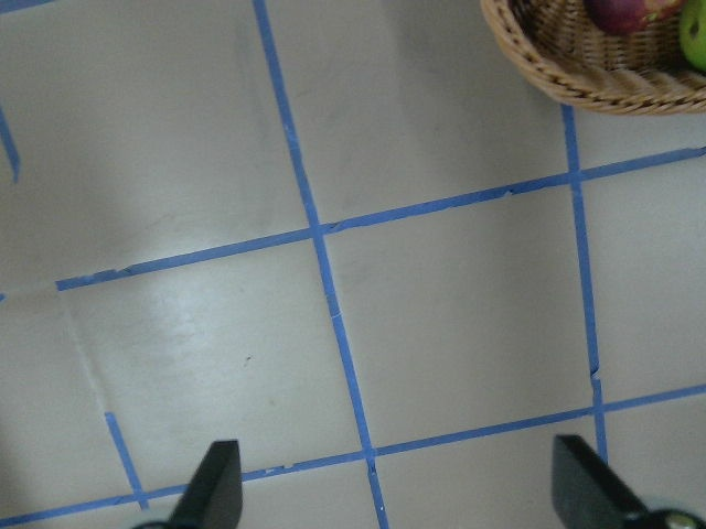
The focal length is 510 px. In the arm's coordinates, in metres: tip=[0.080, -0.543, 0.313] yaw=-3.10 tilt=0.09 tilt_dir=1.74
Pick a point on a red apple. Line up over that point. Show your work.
Red apple: at (619, 17)
Where the gripper would land: (366, 262)
Offset right in the picture ~ 0.206 m
Offset up in the picture ~ 0.202 m
Picture right, in the arm's axes = (cos(yaw), sin(yaw)) = (cos(-3.10), sin(-3.10)) = (-0.999, -0.042)
Picture up, in the arm's axes = (-sin(yaw), cos(yaw)) = (0.042, -0.999)
Move = offset right * picture right + offset up * picture up = 0.206 * (-0.999, -0.042) + 0.202 * (0.042, -0.999) = (-0.197, -0.210) m
Goal = tip + move = (0.080, -0.543) + (-0.197, -0.210) = (-0.117, -0.753) m
Distance to move = sqrt((-0.197)**2 + (-0.210)**2) = 0.288 m
Lined up to begin with (within 0.02 m)? 0.288 >= 0.02, so no
